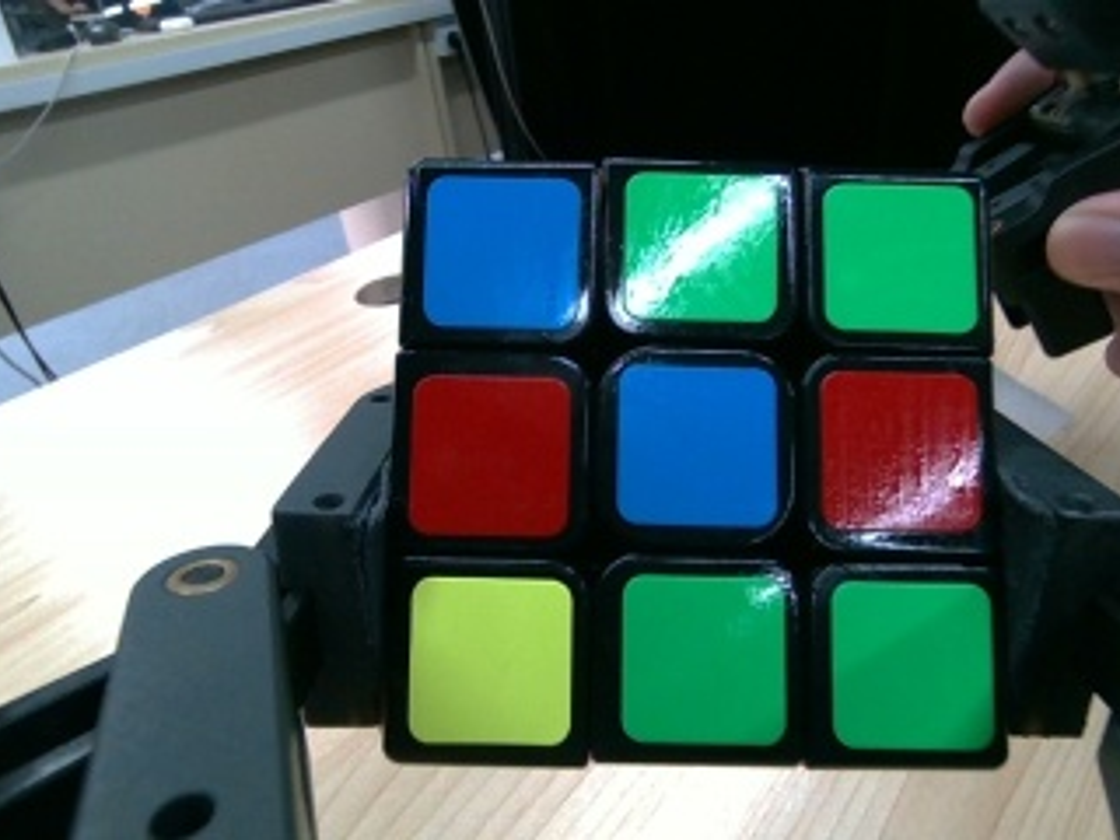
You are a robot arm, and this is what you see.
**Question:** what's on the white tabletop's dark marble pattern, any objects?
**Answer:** It's not dark marble, it's light wood grain.

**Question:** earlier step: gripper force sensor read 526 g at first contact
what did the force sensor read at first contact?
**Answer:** It read 526 g at first contact.

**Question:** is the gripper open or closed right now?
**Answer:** It's partly open, with its jaws closed onto the sides of the object between them.

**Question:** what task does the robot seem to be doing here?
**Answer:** It looks like it's holding or manipulating a puzzle cube, maybe to inspect or solve it.

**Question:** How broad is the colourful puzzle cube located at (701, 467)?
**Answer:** 62 millimetres

